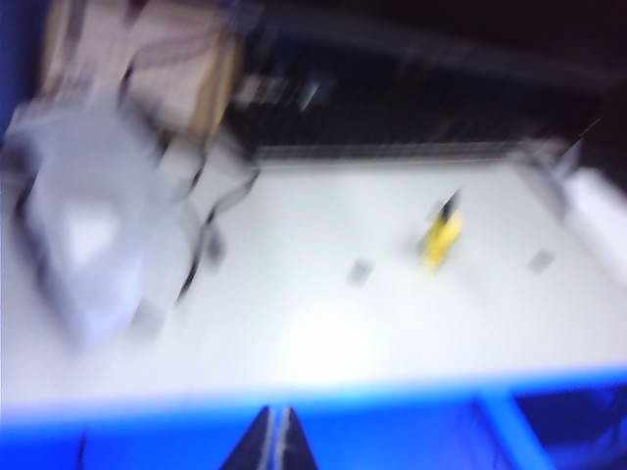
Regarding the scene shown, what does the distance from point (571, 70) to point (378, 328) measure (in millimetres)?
561

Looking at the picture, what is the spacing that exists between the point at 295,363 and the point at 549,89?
2.477 ft

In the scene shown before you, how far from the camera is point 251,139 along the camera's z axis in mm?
513

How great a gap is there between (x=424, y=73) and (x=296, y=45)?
221mm

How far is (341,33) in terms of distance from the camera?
554 millimetres

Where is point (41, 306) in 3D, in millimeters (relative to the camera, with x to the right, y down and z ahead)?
(-191, 48, 305)

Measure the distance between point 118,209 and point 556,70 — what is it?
642 mm

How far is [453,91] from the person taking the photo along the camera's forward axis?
0.771 meters

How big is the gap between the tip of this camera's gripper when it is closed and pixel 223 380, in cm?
21.2

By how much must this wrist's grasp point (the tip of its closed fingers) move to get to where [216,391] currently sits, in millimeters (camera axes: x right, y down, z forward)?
(-58, 61, 189)

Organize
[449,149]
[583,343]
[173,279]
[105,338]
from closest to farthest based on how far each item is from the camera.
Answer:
[105,338] → [173,279] → [583,343] → [449,149]

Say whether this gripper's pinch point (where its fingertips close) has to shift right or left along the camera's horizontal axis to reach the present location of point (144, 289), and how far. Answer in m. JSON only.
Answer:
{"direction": "left", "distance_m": 0.106}

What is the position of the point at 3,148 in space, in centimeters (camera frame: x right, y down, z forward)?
(-30.3, -8.4, 42.5)

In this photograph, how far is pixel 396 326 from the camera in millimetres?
363

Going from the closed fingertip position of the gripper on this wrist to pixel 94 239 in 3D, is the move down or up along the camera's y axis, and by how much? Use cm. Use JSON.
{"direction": "up", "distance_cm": 3.6}

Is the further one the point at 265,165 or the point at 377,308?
the point at 265,165

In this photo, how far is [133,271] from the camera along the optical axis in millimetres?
285

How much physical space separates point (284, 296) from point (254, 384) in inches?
3.36

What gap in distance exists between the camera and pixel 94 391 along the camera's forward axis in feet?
0.877

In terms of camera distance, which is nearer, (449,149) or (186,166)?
(186,166)

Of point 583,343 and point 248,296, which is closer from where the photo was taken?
point 248,296

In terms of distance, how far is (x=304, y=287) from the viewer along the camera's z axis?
1.234ft

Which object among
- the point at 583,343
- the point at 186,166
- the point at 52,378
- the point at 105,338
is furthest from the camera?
the point at 186,166

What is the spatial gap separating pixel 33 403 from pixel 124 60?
1.254ft

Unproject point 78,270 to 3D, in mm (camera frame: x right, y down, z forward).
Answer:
(-157, 22, 290)

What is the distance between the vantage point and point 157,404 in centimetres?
26.9

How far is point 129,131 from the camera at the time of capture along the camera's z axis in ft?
1.325
